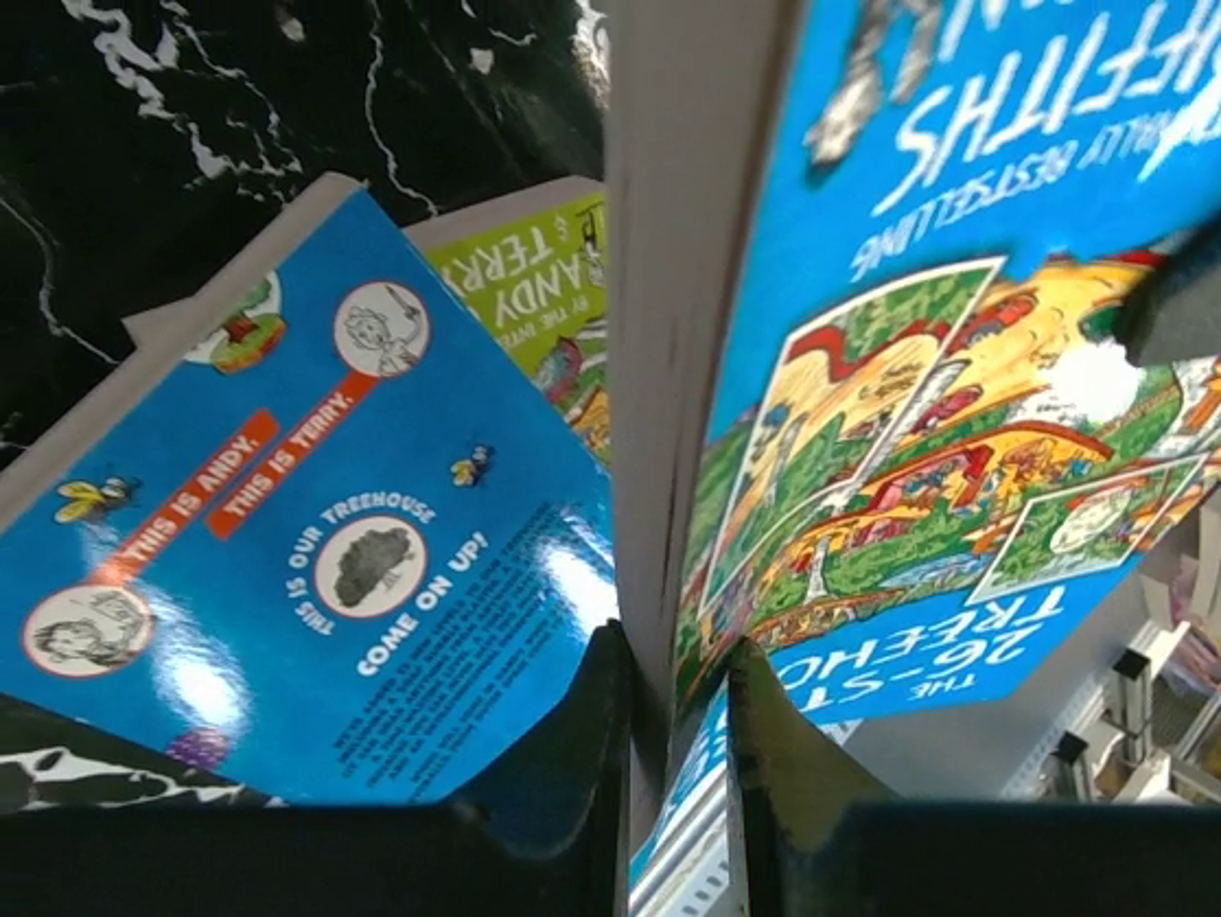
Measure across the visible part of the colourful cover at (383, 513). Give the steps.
Real size ≈ 12.8 cm
Endpoints: (148, 745), (523, 377)
Apparent size = √((523 − 148)² + (745 − 377)²) = 525 px
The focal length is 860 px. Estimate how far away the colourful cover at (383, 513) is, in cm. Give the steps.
Depth = focal length × real size ÷ apparent size = 860 × 12.8 ÷ 525 = 21.0 cm
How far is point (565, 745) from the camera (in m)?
0.092
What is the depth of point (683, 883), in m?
0.487
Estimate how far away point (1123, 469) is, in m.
0.167
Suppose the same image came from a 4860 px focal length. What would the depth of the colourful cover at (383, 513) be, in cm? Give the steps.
Depth = focal length × real size ÷ apparent size = 4860 × 12.8 ÷ 525 = 118.5 cm
